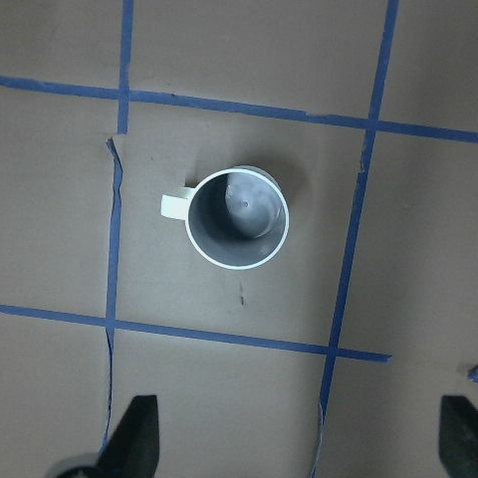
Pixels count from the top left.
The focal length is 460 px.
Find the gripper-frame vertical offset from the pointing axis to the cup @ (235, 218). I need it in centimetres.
4.5 up
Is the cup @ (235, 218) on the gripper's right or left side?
left
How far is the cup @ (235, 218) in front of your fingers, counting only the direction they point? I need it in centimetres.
31.4
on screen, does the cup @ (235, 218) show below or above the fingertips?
above
